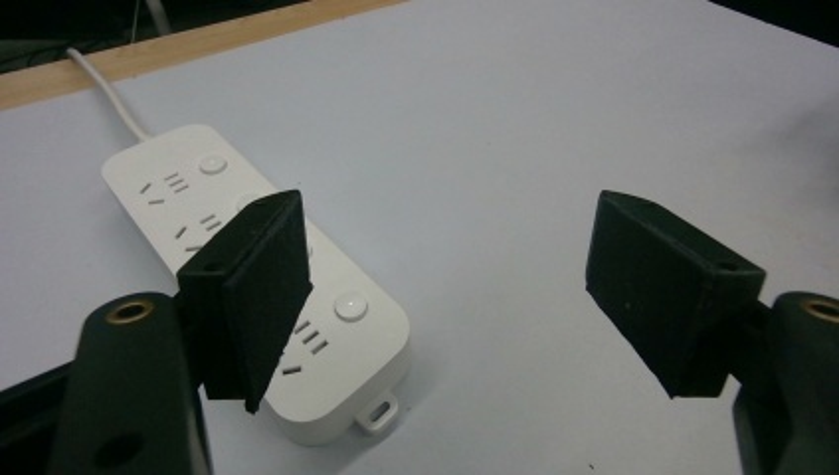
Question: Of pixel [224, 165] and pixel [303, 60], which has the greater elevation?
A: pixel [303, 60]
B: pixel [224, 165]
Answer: B

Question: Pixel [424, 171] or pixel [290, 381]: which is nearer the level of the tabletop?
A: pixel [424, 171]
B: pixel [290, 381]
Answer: A

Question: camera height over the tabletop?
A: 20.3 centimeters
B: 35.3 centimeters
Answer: A

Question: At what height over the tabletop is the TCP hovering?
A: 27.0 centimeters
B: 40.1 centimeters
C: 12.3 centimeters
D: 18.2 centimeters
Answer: C

